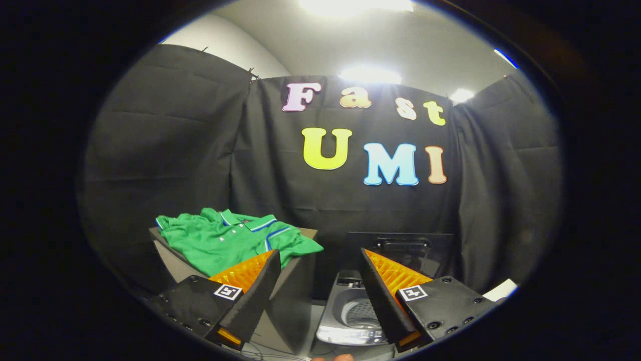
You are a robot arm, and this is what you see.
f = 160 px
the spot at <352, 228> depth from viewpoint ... 96.2 cm.
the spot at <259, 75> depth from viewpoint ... 114.7 cm.
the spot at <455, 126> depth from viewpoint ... 93.4 cm.
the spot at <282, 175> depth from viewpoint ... 99.5 cm.
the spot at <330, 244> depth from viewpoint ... 96.4 cm.
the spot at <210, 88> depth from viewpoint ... 65.8 cm.
